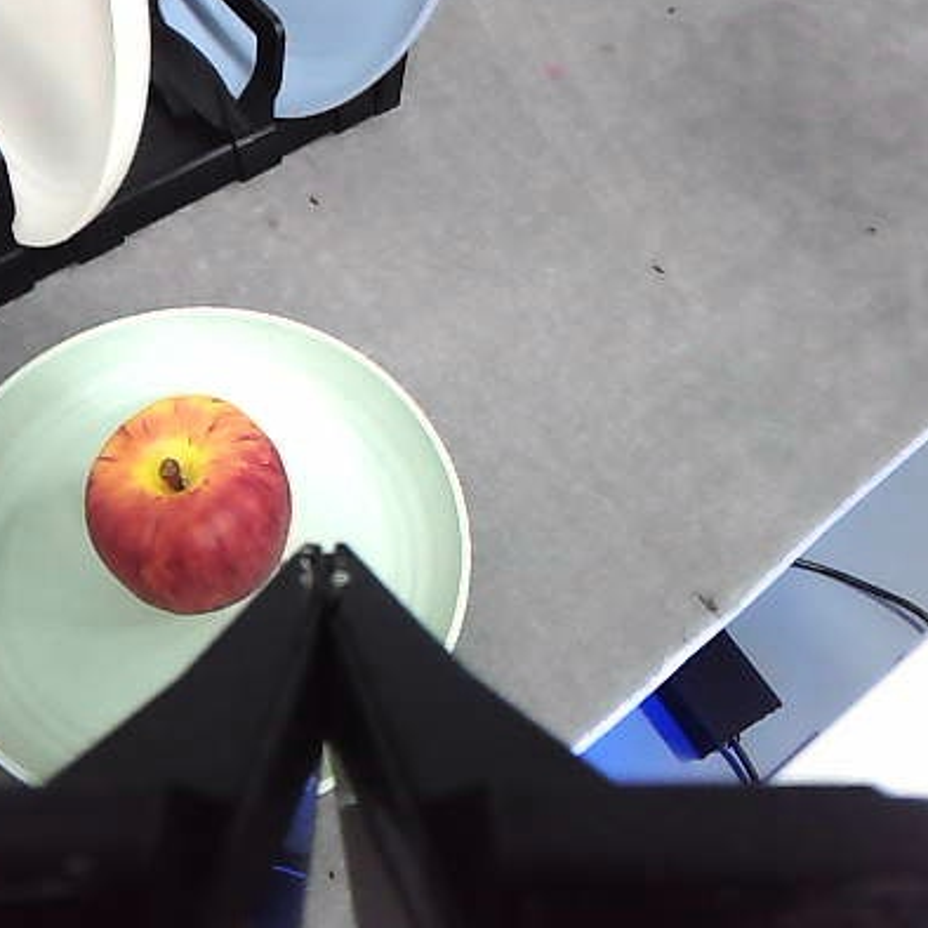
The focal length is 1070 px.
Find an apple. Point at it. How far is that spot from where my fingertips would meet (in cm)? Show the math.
Where the fingertips would meet: pixel (322, 580), depth ≈ 13.3 cm
Apple: pixel (189, 500), depth ≈ 35.5 cm
Ahead = object depth - fingertip depth = 35.5 - 13.3 = 22.2 cm
Right of the fingertips ≈ -4.4 cm
Down from the fingertips ≈ 1.8 cm
Total distance = sqrt(ahead^2 + right^2 + down^2) = sqrt(22.2^2 + (-4.4)^2 + 1.8^2) = 22.7 cm
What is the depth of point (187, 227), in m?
0.501
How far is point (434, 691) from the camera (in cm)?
9.3
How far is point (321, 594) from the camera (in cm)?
11.4
